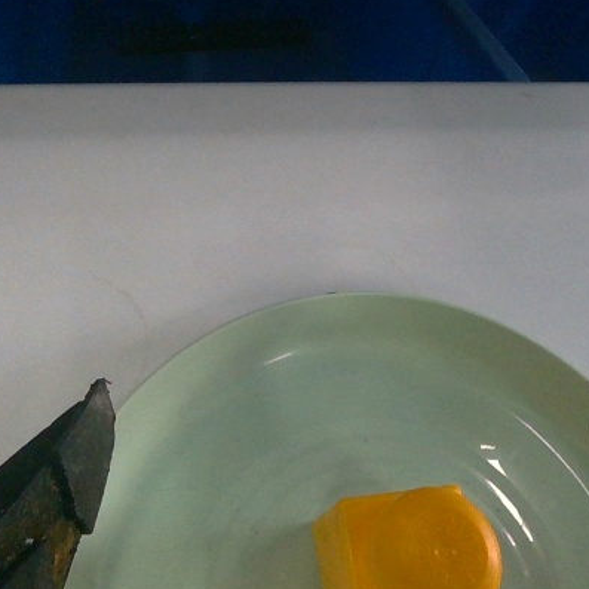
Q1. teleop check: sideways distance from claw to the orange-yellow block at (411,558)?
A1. 0.5 inches to the right.

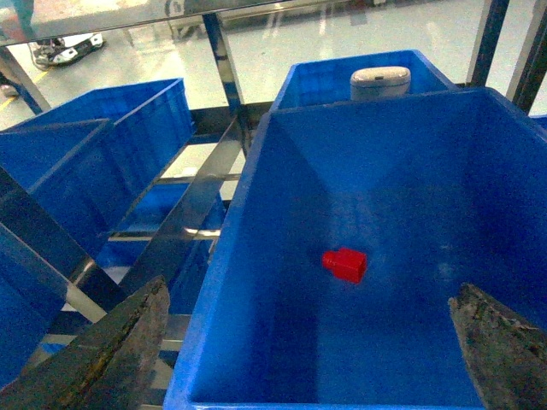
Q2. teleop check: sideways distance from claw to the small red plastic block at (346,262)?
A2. 3.1 inches to the right.

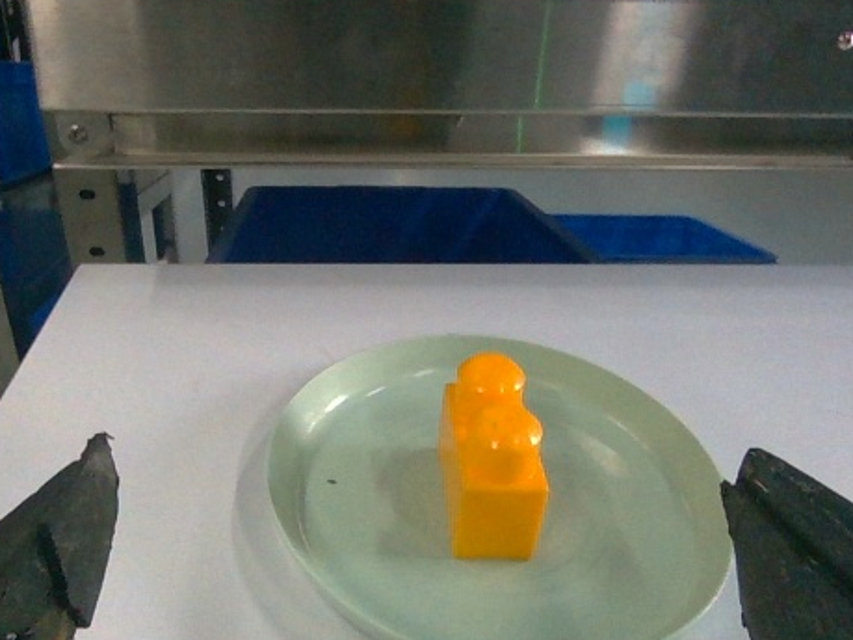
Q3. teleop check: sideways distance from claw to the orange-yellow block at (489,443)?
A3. 1.6 inches to the right.

